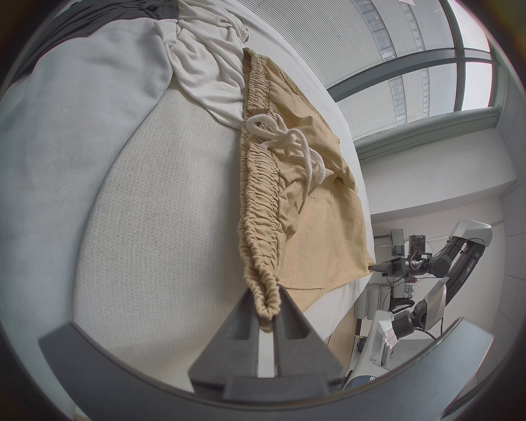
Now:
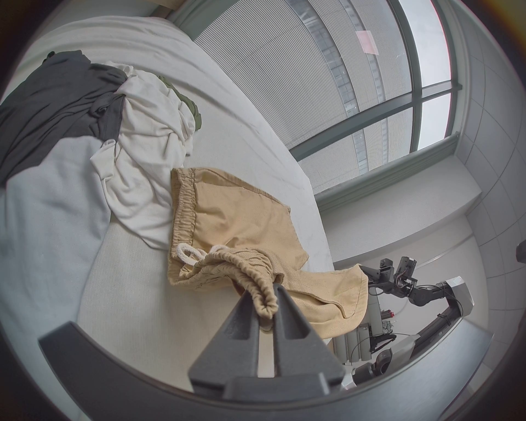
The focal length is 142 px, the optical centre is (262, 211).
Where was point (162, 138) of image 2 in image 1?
[223, 28]
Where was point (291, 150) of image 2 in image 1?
[327, 89]
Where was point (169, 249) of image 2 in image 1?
[241, 127]
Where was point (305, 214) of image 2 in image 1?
[348, 152]
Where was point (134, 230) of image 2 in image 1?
[198, 99]
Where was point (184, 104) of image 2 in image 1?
[232, 15]
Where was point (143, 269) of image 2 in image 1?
[209, 141]
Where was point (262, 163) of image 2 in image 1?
[308, 88]
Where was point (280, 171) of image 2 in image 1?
[323, 103]
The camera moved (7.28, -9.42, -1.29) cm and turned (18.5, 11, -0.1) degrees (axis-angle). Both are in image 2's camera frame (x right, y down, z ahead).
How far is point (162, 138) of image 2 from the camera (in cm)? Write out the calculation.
In image 1: (223, 28)
Lens distortion: too large to triangulate
Depth by eye: about 17.0 cm
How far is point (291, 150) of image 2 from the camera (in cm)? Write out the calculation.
In image 1: (327, 89)
Lens distortion: too large to triangulate
Depth by eye: about 145.1 cm
